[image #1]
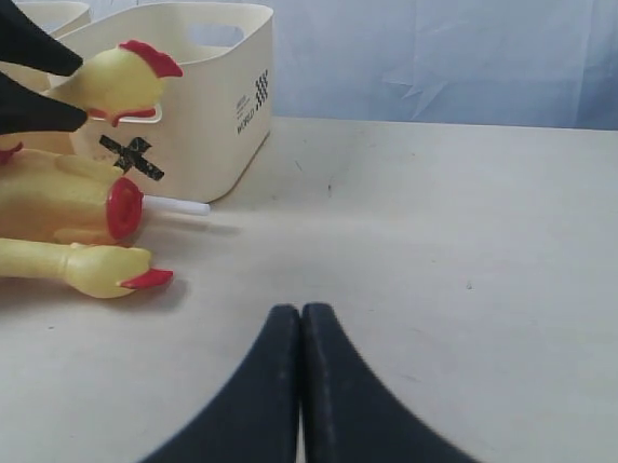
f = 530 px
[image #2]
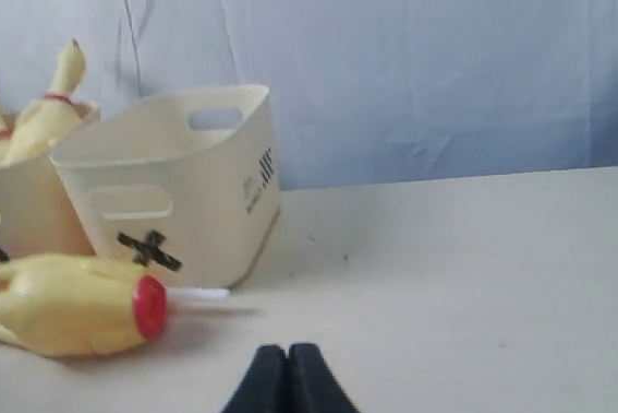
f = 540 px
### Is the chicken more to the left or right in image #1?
Left.

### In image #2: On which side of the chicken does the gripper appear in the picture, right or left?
Right.

